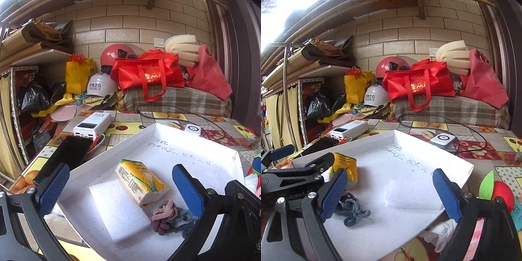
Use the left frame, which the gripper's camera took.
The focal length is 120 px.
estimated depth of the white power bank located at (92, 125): 12.4 in
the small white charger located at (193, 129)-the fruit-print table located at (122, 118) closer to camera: The small white charger
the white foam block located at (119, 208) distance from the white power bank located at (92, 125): 9.2 in
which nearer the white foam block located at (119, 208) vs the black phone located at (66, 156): The white foam block
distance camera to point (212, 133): 15.7 in
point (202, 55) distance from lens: 20.9 in
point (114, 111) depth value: 21.1 in
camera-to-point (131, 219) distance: 4.5 in
